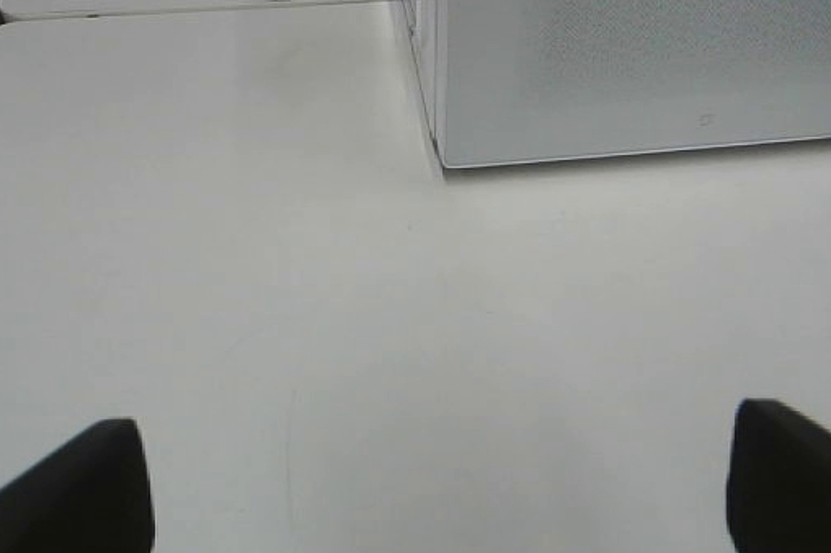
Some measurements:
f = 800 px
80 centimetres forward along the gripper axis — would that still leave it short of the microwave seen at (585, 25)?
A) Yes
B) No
B
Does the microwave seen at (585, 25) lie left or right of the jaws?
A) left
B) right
B
